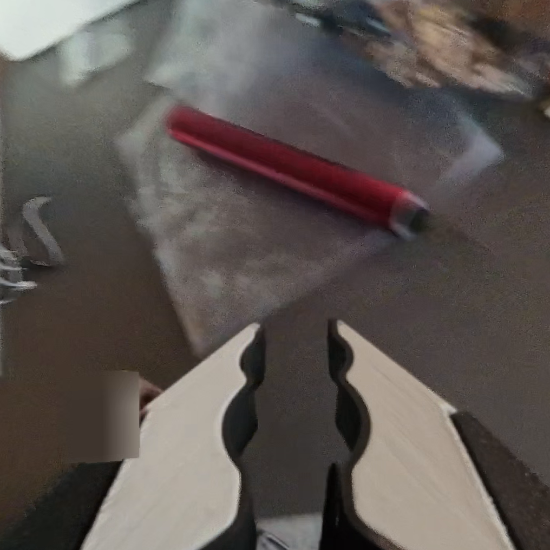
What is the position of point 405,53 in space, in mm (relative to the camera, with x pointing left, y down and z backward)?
(-62, -96, -224)

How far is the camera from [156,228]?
0.290 m

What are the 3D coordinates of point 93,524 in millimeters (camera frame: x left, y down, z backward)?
(29, 41, -65)

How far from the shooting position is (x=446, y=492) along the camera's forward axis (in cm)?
6.7

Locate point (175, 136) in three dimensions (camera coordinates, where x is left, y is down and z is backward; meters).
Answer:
(0.057, -0.076, -0.287)

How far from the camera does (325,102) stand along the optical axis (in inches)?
9.89

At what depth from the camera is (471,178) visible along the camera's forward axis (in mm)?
206

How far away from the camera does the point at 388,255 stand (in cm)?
21.5

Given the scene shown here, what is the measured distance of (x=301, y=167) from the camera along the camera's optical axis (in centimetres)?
23.1

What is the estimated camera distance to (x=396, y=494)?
68 mm

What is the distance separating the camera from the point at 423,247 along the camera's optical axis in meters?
0.208

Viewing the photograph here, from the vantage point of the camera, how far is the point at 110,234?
0.312 m
